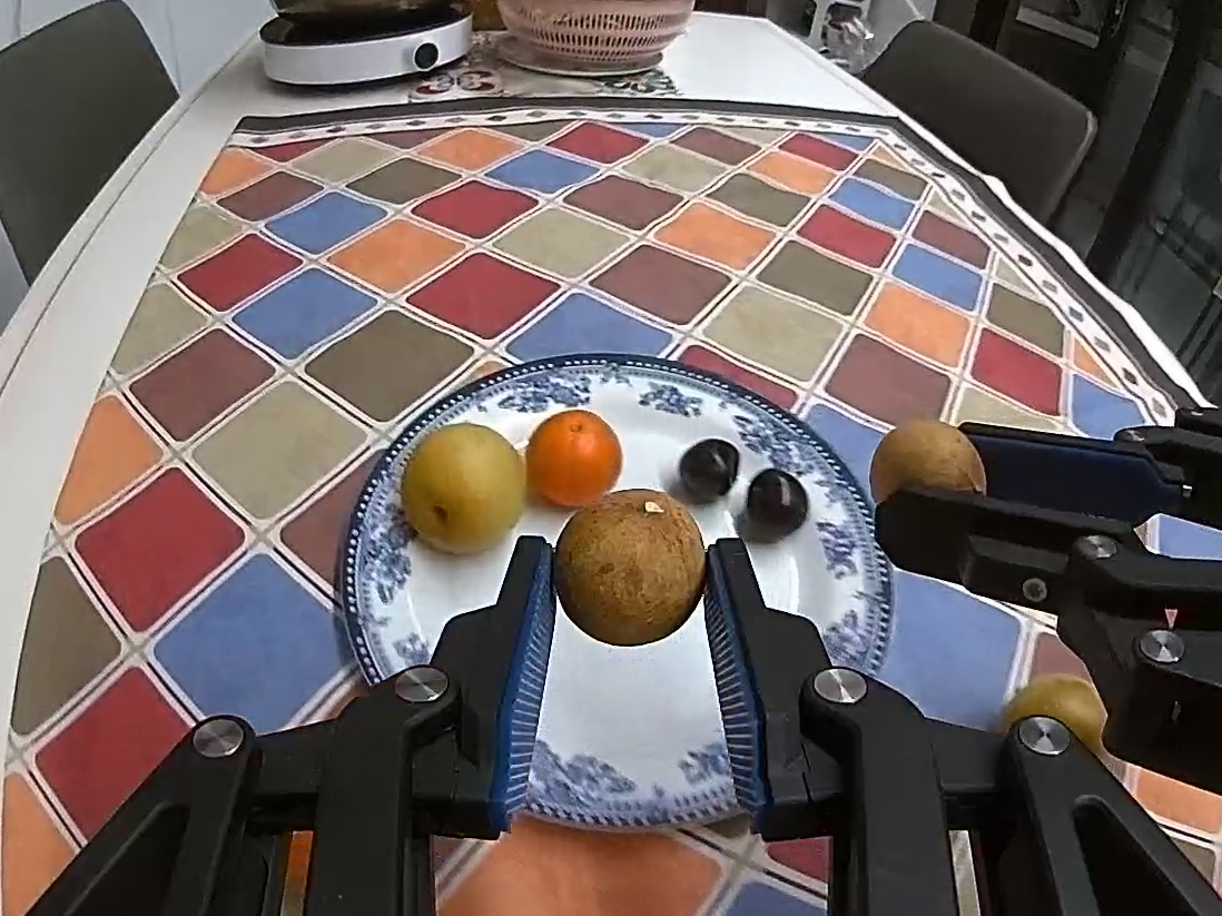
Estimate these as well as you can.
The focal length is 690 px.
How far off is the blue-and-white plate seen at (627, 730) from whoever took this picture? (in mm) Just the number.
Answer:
213
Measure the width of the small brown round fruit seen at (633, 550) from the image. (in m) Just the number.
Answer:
0.025
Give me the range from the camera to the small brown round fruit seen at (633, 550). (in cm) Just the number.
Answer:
10.7
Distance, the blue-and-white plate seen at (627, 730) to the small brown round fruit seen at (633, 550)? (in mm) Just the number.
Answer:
140
